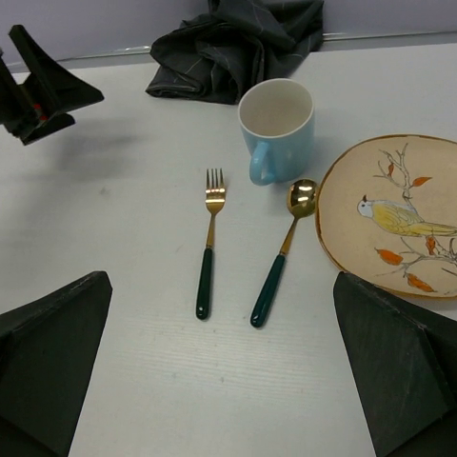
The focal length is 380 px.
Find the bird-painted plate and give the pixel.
(418, 214)

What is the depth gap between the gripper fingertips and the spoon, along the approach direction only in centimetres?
about 16.9 centimeters

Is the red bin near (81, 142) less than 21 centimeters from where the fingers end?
not in the image

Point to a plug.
plug not found

